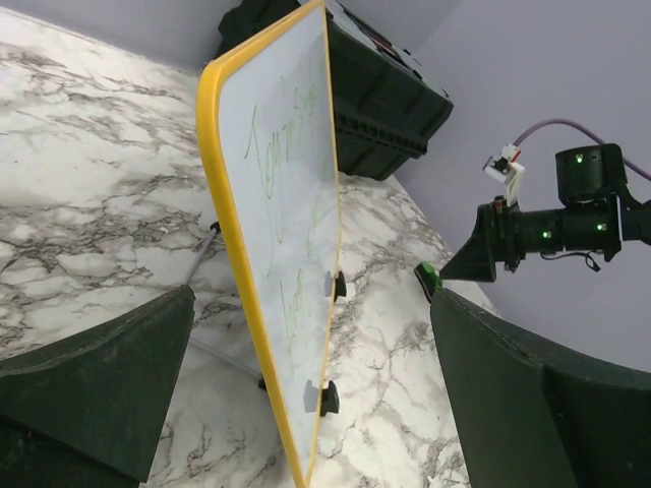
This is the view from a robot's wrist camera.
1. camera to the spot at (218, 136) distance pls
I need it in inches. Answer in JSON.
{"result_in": 5}
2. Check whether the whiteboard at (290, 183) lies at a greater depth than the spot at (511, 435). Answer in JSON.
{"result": true}
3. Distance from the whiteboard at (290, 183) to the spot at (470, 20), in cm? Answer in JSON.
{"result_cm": 79}
